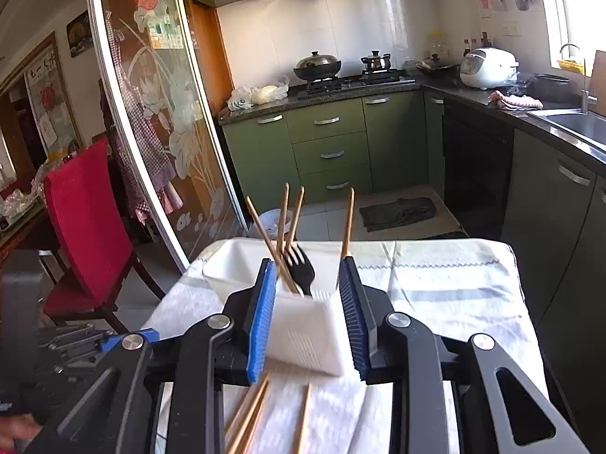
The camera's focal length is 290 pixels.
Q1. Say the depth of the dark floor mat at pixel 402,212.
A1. 1774 mm

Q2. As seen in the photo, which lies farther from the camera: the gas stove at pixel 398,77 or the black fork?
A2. the gas stove

